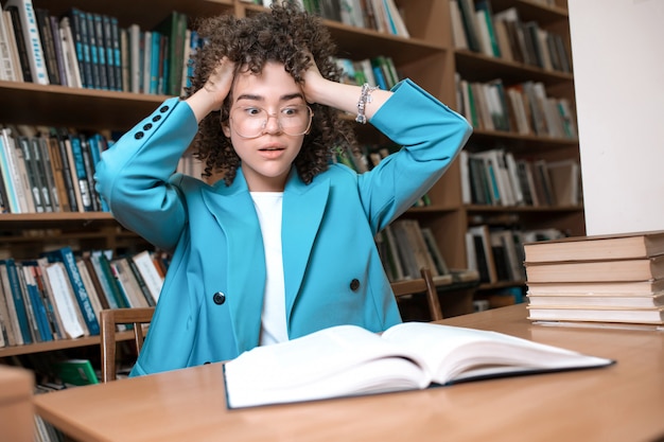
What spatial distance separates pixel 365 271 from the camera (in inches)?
53.8

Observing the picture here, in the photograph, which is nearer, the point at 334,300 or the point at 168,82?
the point at 334,300

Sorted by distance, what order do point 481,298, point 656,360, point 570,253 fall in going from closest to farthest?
point 656,360
point 570,253
point 481,298

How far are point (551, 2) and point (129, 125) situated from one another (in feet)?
9.18

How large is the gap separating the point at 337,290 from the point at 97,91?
1.12 meters

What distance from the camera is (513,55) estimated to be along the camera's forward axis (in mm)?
3521

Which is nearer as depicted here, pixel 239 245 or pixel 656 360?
pixel 656 360

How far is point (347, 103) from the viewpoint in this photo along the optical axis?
1405 millimetres

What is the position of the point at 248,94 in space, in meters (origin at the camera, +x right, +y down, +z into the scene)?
(-0.17, -0.26, 1.34)

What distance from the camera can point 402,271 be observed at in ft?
9.22

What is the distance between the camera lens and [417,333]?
0.82 metres

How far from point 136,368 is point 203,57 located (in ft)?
2.30

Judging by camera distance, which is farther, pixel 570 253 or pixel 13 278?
pixel 13 278

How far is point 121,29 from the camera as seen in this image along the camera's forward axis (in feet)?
7.25

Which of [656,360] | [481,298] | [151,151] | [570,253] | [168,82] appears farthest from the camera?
[481,298]

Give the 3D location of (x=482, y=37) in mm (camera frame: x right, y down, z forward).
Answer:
(764, -934, 3283)

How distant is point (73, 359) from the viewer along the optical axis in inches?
80.0

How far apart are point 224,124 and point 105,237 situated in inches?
38.3

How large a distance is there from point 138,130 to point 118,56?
36.7 inches

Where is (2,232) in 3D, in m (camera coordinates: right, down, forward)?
(-1.06, 0.04, 2.07)

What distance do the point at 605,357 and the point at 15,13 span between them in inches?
73.1

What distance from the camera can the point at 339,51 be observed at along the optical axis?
2801 mm

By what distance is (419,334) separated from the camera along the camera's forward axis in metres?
0.80
